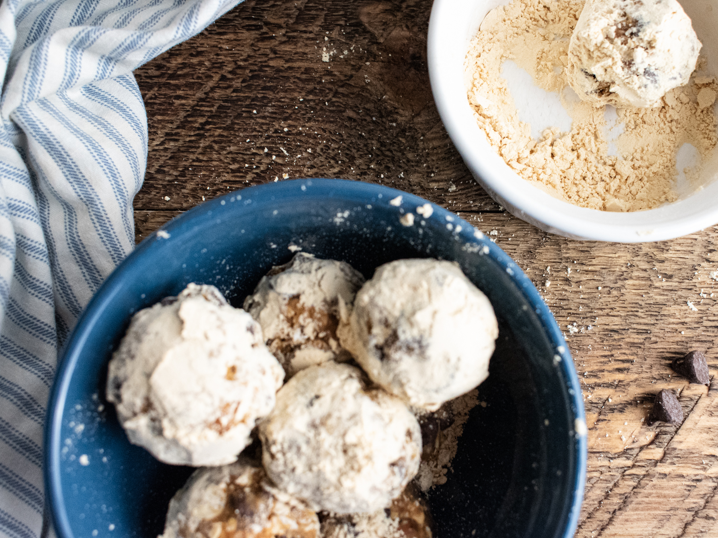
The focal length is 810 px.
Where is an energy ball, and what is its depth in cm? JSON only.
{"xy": [193, 378], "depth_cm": 18.7}
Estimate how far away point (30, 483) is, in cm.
23.6
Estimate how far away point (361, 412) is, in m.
0.194
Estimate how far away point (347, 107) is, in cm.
25.5
